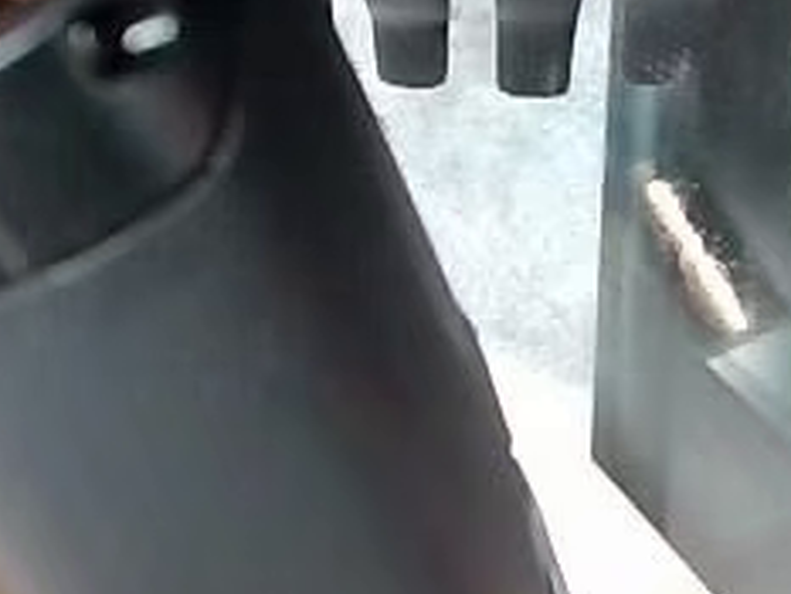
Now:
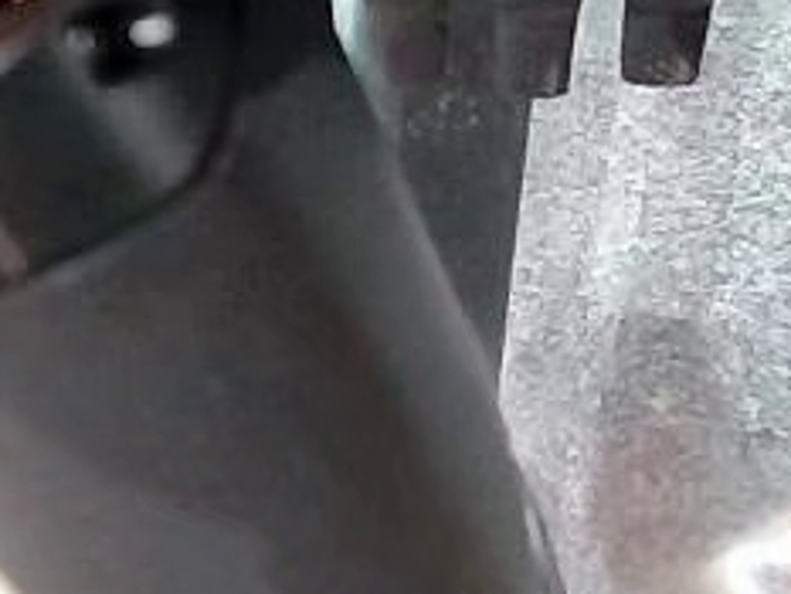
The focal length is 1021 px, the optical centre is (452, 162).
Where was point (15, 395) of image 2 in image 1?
on the gripper
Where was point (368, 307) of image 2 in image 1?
on the gripper
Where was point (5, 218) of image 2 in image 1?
on the gripper
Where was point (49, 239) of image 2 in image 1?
on the gripper
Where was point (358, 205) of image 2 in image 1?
on the gripper
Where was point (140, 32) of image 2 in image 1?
on the gripper
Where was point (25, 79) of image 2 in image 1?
on the gripper
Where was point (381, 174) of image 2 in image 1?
on the gripper
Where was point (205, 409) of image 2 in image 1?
on the gripper
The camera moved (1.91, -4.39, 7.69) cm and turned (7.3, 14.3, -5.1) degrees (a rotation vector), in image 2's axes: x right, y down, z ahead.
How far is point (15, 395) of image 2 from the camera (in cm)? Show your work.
Match in image 1: it moves with the camera, so can't triangulate
Depth ≈ 7.5 cm
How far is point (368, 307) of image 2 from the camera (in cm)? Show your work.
Match in image 1: it moves with the camera, so can't triangulate
Depth ≈ 9.0 cm
